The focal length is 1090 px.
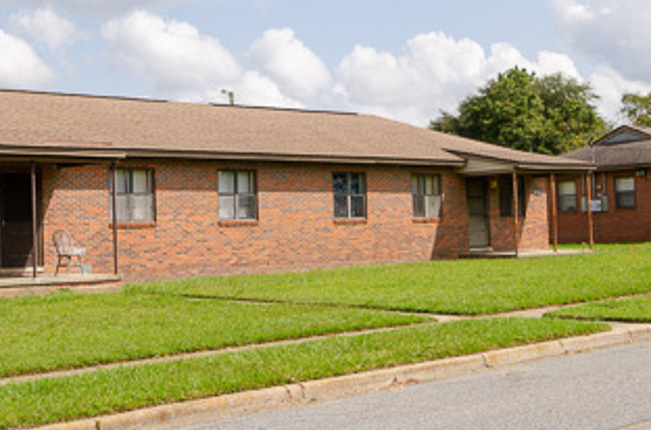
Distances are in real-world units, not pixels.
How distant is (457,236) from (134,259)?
1036 cm

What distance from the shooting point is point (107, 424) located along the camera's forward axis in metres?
8.80

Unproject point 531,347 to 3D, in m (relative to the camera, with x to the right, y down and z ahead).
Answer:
(2.31, 1.49, 12.43)

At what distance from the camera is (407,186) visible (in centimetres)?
2898

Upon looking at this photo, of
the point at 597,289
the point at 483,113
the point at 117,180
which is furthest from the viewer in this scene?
the point at 483,113

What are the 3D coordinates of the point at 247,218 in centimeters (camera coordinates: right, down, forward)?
(-183, 7, 2558)

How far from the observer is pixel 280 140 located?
27288 millimetres

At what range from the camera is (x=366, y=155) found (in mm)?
27266

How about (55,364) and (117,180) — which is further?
(117,180)

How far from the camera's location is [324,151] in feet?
87.9

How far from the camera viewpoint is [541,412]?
8.90 metres

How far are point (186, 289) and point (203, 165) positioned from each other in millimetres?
4768

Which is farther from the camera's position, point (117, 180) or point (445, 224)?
point (445, 224)

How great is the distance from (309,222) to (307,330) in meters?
13.1

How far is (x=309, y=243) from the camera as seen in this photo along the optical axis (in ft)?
87.2

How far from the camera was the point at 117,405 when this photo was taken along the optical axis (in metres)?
9.15

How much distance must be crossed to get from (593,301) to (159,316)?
660cm

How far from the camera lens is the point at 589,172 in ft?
112

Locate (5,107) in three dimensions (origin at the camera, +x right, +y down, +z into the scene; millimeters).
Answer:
(-7291, -2446, 24665)

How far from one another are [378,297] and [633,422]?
981cm

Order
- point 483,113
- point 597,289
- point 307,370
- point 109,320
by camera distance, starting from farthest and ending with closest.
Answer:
point 483,113
point 597,289
point 109,320
point 307,370

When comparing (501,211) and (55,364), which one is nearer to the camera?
(55,364)

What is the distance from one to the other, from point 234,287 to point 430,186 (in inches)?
410
